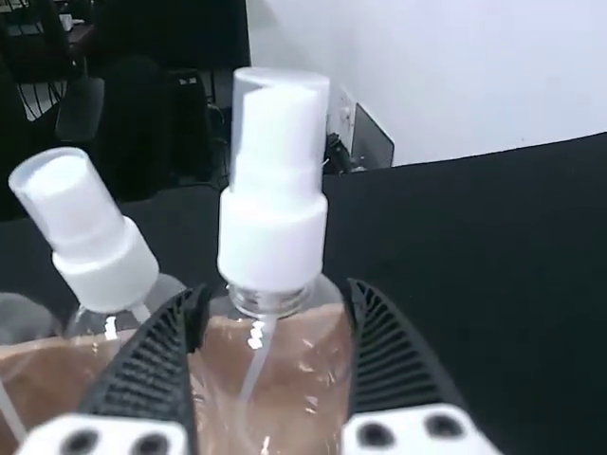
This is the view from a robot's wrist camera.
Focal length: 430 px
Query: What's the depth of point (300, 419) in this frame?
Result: Roughly 11.4 cm
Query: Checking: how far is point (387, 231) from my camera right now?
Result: Roughly 27.6 cm
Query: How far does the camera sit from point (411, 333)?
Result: Roughly 10.1 cm
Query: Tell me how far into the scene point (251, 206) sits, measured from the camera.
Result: Roughly 9.6 cm
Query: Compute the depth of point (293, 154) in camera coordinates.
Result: Roughly 9.1 cm
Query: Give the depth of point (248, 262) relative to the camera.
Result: Roughly 10.1 cm
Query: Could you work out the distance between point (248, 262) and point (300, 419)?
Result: Roughly 4.6 cm
